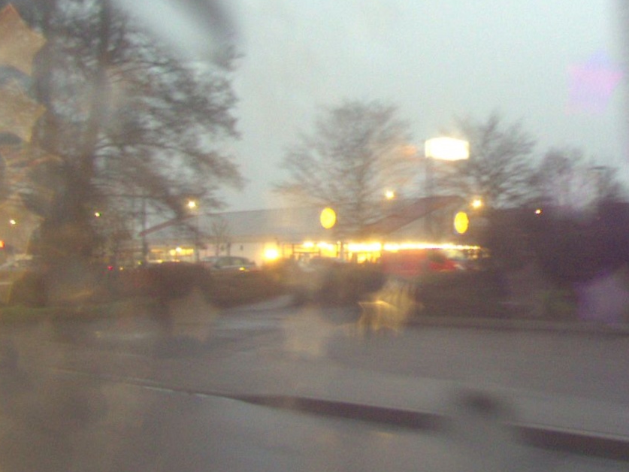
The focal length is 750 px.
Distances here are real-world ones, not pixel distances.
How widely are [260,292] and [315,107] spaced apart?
9.10m

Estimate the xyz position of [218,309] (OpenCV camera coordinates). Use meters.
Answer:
(-2.72, 2.04, 21.52)

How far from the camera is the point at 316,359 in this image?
11.5 m

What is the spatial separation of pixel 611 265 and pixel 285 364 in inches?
280

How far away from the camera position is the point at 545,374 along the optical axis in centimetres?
961

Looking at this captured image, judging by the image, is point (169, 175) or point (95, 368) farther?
point (169, 175)

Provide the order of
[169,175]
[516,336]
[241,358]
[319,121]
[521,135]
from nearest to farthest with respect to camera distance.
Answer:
[241,358]
[516,336]
[169,175]
[319,121]
[521,135]

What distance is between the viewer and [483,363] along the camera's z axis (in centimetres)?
1064

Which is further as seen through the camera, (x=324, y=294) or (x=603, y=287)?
(x=324, y=294)

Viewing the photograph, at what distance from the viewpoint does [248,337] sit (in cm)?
1514

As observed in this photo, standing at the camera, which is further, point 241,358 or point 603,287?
point 603,287

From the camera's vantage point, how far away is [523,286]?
49.2ft

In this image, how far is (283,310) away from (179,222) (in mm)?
4122

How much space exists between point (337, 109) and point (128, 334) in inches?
629

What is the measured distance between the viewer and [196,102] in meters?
23.1

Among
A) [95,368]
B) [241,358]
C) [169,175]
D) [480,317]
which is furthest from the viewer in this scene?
[169,175]

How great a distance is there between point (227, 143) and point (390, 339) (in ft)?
51.7

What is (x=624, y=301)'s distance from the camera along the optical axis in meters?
13.1

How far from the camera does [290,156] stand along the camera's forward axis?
27983 millimetres

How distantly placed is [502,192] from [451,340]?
2109 cm

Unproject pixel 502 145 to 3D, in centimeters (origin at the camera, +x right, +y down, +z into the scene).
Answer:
(860, -399, 3379)

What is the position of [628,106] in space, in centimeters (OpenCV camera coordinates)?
(499, -200, 1167)

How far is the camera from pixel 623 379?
9119 millimetres
